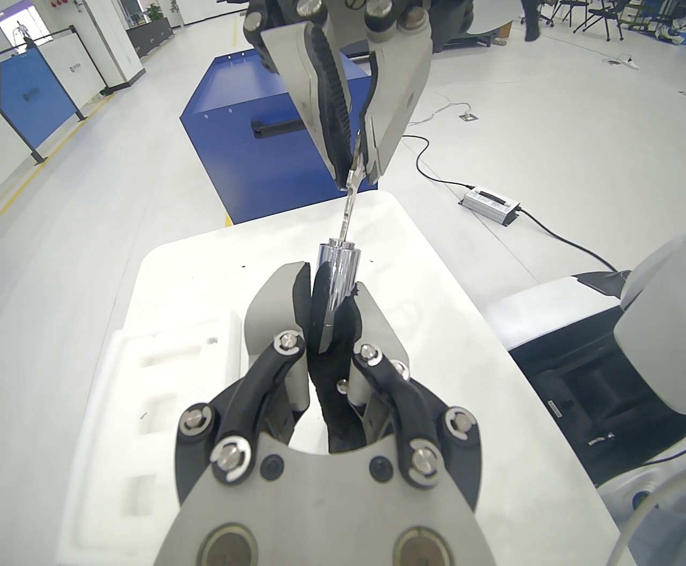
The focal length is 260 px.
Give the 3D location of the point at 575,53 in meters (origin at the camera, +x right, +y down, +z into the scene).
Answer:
(3.306, -3.132, 2.962)

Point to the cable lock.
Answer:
(338,268)

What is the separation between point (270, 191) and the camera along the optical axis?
0.623 meters

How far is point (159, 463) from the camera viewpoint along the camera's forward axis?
0.948 ft

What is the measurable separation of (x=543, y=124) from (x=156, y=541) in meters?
2.967

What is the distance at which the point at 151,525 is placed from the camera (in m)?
0.249

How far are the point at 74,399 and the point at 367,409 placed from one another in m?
1.492

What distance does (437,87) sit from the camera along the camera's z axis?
2587mm

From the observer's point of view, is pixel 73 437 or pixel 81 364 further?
pixel 81 364

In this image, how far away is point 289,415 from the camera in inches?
3.53

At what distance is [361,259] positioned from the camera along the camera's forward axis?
49.1cm

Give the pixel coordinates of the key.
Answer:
(349, 209)

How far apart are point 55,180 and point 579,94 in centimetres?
528.9

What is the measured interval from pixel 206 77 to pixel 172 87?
4.666m

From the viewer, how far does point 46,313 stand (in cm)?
132.9

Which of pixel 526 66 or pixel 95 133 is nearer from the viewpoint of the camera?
pixel 526 66

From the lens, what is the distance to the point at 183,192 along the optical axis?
1886mm

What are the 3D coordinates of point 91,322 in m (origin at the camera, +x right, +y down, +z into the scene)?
(-1.209, 0.175, 1.250)

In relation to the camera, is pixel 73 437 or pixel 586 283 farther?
pixel 73 437
